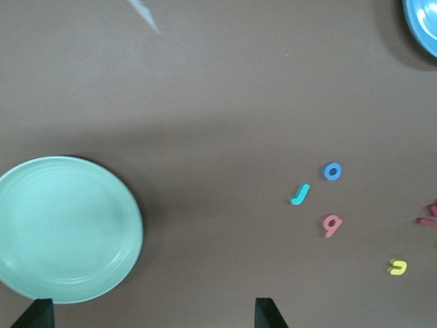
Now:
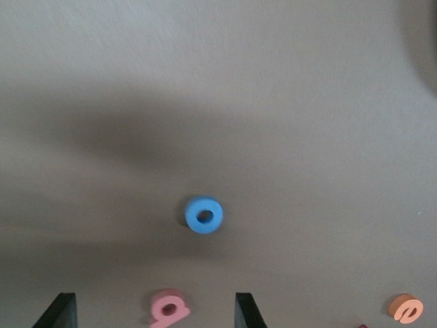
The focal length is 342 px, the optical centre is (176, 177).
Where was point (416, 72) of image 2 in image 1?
[407, 64]
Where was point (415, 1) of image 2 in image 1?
[392, 37]
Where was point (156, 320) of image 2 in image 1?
[327, 231]
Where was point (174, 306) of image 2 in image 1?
[333, 220]
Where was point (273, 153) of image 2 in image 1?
[353, 129]
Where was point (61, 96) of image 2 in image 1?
[256, 143]
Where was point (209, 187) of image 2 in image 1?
[330, 157]
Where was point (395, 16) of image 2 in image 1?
[385, 47]
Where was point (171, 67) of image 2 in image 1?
[296, 113]
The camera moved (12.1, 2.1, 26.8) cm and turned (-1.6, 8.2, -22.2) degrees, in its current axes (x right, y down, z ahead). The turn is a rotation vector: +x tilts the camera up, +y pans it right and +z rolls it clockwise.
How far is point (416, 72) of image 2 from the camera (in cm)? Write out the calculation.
In image 1: (407, 64)
Lens distortion: small
Corrected for the turn = (407, 64) rotated by (1.6, -8.2, 22.2) degrees = (368, 143)
Parallax in y = 143 - 72 = 71 px
Pixels from centre = 143 - 177 = -34 px
Depth = (focal length * move down - pixels from centre * move ahead) / parallax = (342 * 2.1 - (-34) * 26.8) / 71 = (718.2 - (-911.2)) / 71 = 1629.4 / 71 = 22.9 cm
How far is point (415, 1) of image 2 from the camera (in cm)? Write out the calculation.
In image 1: (392, 37)
Lens distortion: small
Corrected for the turn = (392, 37) rotated by (1.6, -8.2, 22.2) degrees = (366, 115)
Parallax in y = 115 - 1 = 114 px
Pixels from centre = 115 - 177 = -62 px
Depth = (focal length * move down - pixels from centre * move ahead) / parallax = (342 * 2.1 - (-62) * 26.8) / 114 = (718.2 - (-1661.6)) / 114 = 2379.8 / 114 = 20.9 cm
